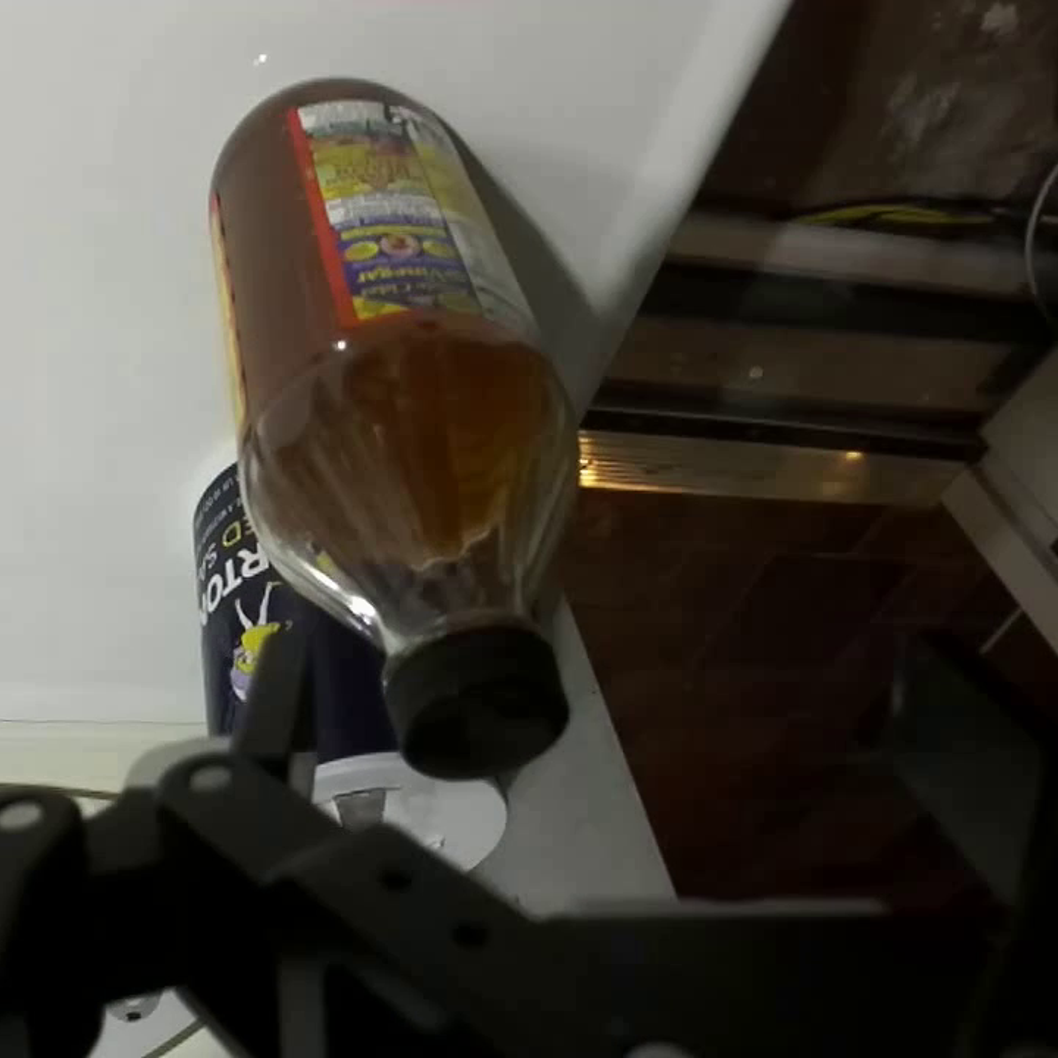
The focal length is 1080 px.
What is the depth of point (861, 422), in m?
1.61
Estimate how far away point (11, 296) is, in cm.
31.3
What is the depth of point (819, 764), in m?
2.31
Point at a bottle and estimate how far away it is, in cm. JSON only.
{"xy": [403, 406], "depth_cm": 19.6}
